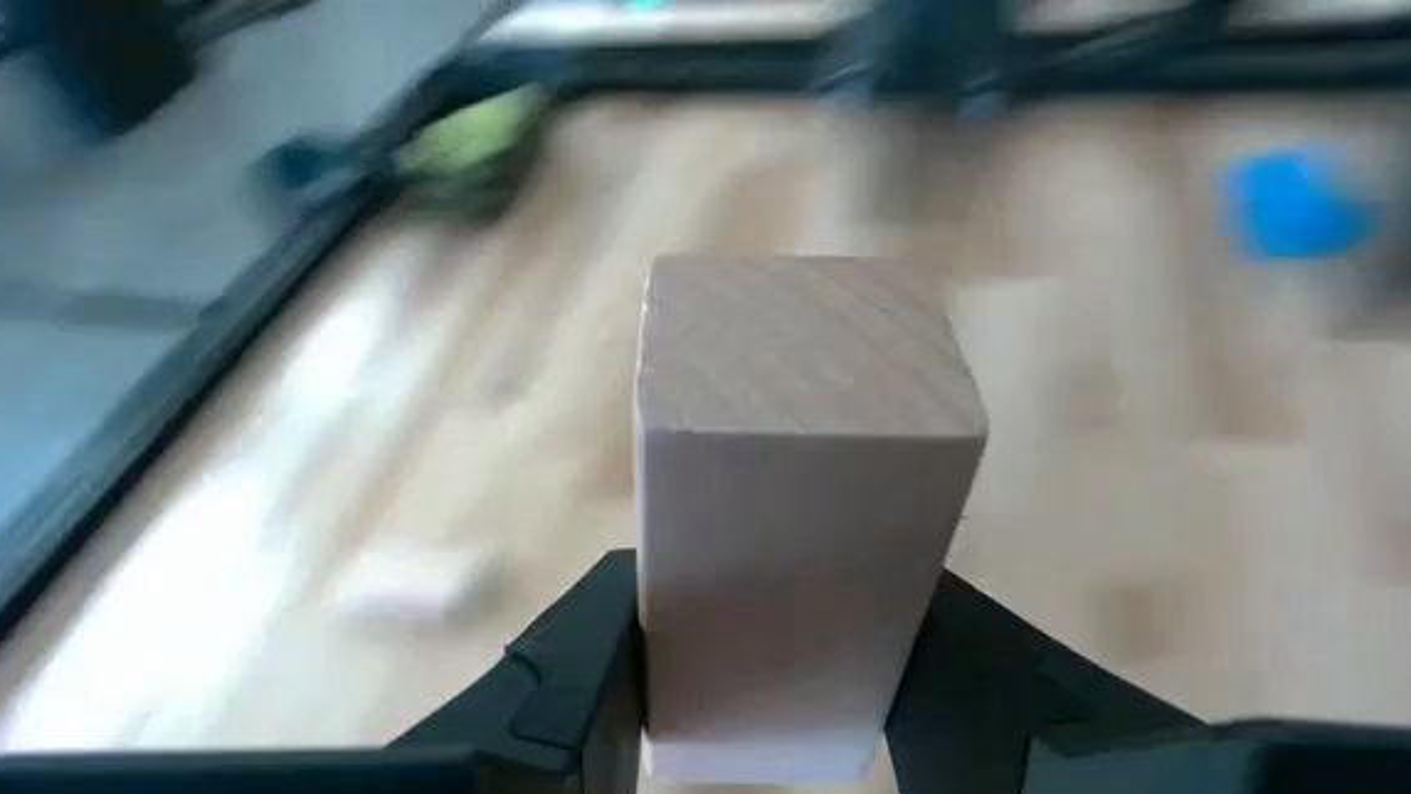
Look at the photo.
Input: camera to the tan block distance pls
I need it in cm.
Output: approx. 6.8 centimeters
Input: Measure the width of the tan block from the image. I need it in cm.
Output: approx. 2.9 centimeters
